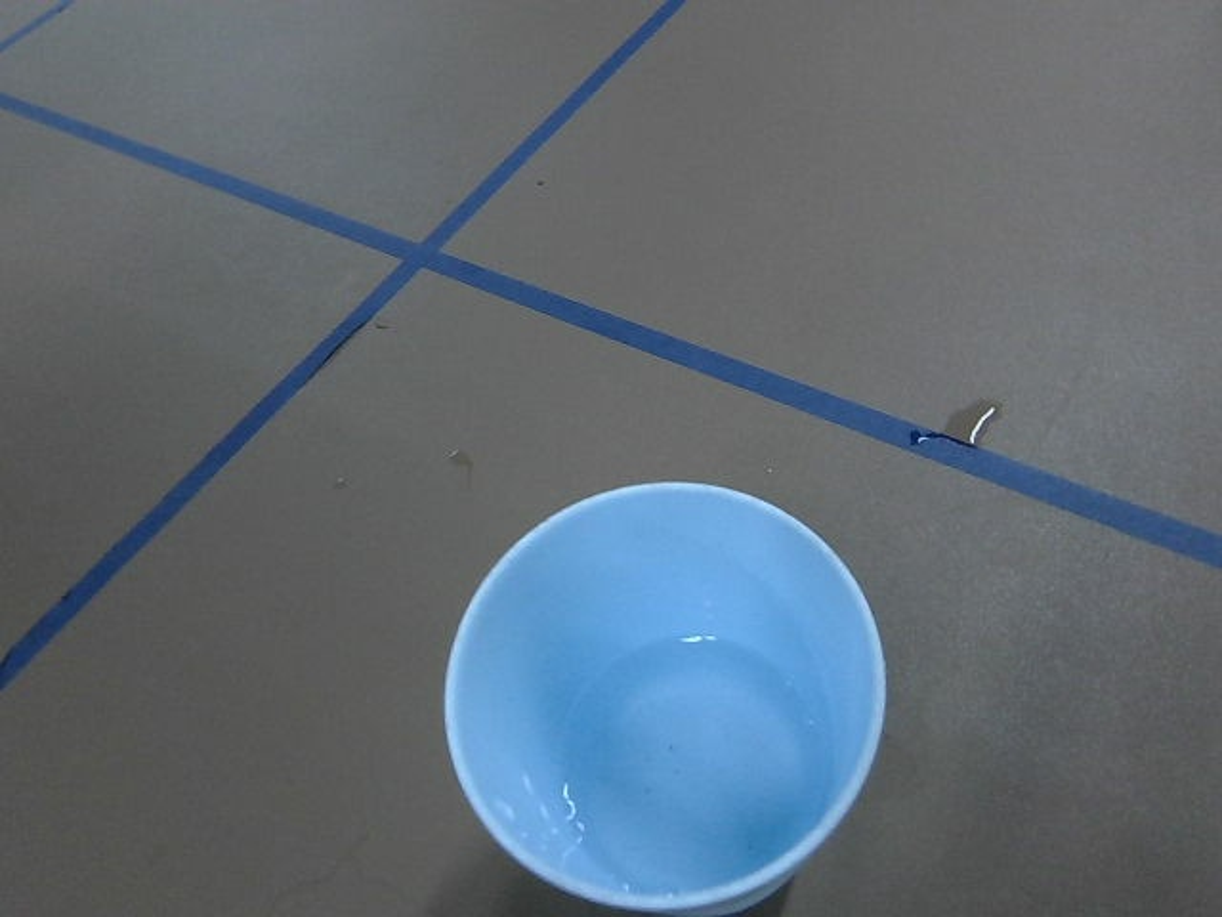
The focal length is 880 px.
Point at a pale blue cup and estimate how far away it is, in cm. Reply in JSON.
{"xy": [663, 679], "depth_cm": 22.5}
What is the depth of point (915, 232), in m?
0.319
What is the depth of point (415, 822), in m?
0.229
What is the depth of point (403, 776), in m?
0.236
